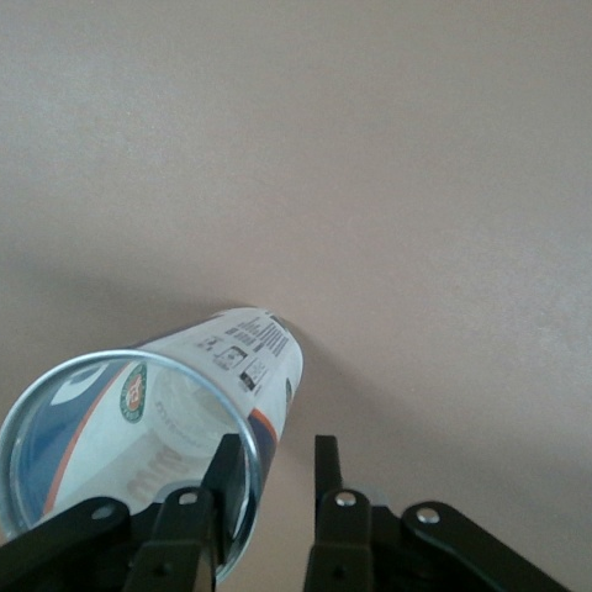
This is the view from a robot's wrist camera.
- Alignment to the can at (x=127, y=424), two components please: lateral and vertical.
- 6.3 cm to the left / 1.0 cm up
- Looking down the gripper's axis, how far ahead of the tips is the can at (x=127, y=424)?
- 2.9 cm
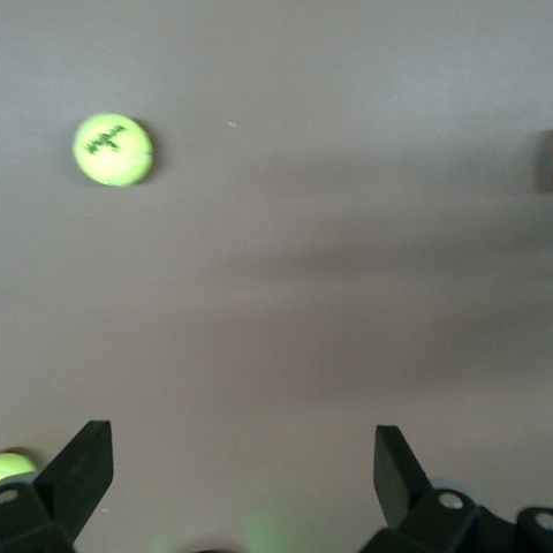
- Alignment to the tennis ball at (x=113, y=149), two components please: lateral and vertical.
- 13.6 cm to the left / 16.2 cm up
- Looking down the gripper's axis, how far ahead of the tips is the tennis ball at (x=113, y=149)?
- 26.0 cm
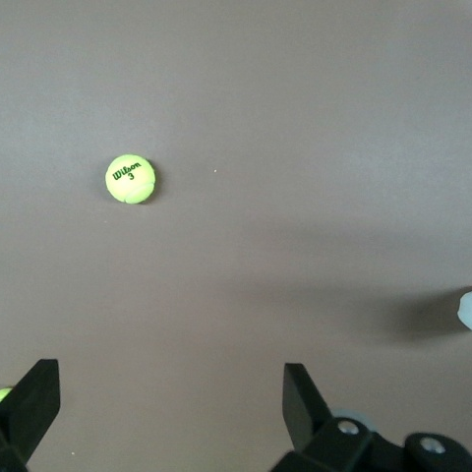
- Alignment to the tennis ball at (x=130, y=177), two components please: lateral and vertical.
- 7.8 cm to the left / 11.5 cm up
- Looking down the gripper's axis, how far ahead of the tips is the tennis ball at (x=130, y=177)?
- 36.0 cm
